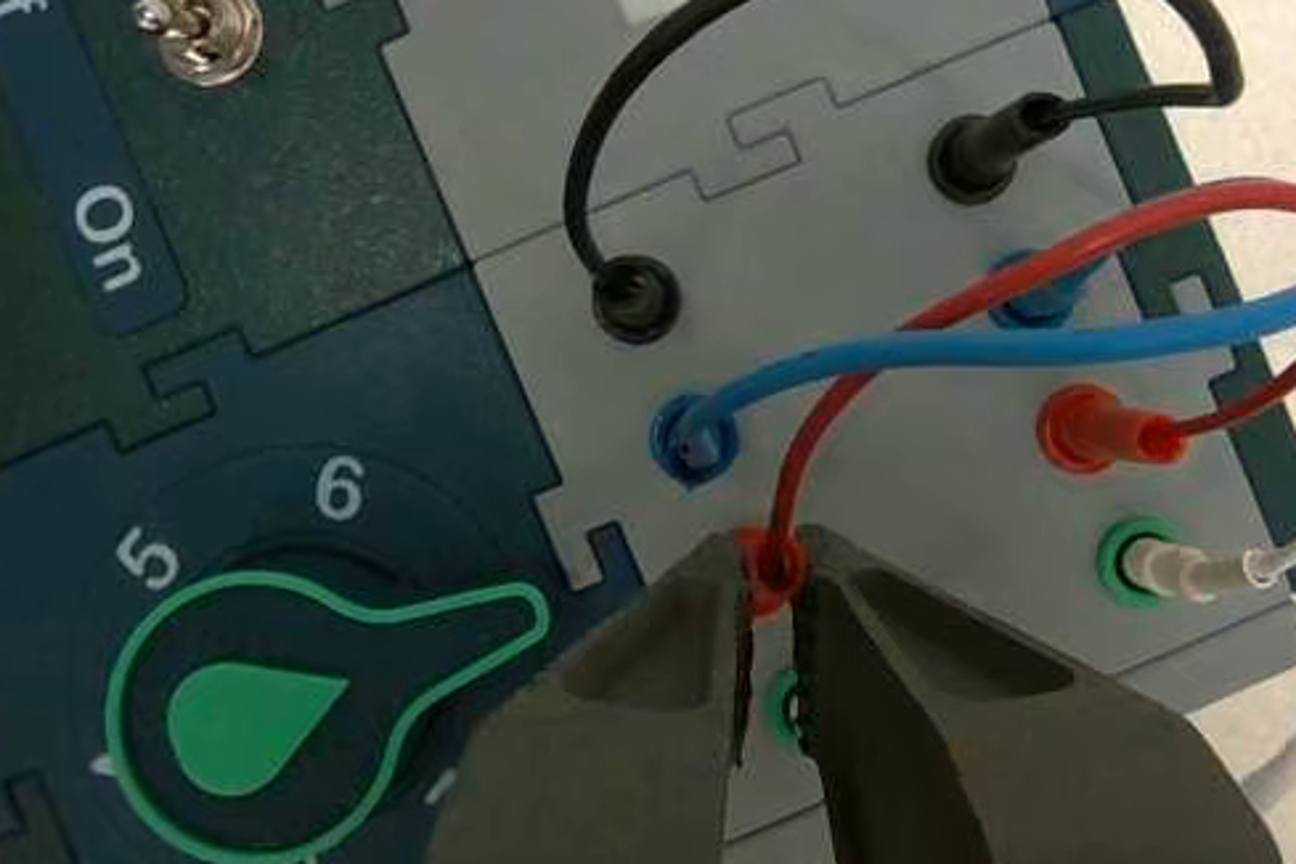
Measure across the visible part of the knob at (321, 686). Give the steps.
Real size ≈ 3.7 cm
Opposite edges: (213, 579), (401, 766)
Apparent size = √((401 − 213)² + (766 − 579)²) = 265 px
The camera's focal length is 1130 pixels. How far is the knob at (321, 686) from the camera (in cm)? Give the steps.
Distance from the camera = focal length × real size / apparent size = 1130 × 3.7 / 265 = 15.8 cm
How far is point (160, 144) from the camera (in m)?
0.175
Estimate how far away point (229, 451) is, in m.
0.175
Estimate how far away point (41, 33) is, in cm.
17.5
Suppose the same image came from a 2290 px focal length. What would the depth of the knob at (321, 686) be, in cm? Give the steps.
Distance from the camera = focal length × real size / apparent size = 2290 × 3.7 / 265 = 32.0 cm
